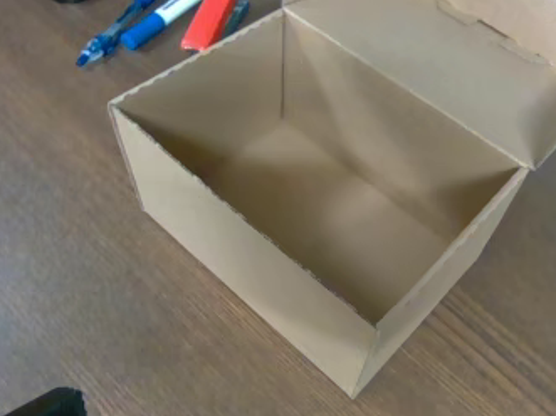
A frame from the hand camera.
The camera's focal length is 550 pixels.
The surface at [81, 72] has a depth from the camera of 47 centimeters.
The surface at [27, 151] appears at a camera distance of 42 centimeters.
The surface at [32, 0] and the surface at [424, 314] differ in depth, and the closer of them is the surface at [424, 314].
